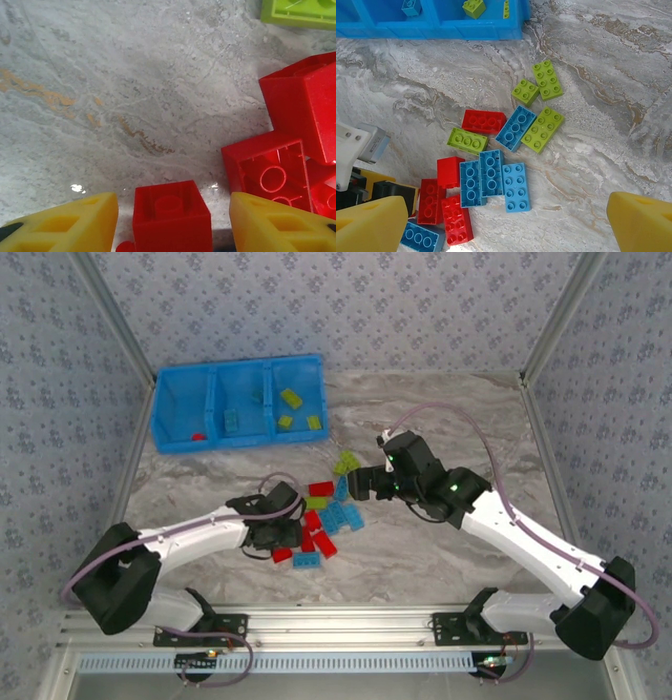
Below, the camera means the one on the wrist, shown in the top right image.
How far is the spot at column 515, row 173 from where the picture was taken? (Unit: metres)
Roughly 0.283 metres.
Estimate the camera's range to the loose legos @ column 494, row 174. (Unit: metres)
The loose legos @ column 494, row 174 sits about 0.298 metres away.
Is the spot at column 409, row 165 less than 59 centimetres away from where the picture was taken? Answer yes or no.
Yes.
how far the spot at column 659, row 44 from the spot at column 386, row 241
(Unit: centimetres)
I get 38.8 centimetres.
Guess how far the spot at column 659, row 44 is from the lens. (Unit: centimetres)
29.9 centimetres or so.
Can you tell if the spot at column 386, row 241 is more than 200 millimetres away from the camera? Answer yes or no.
No.
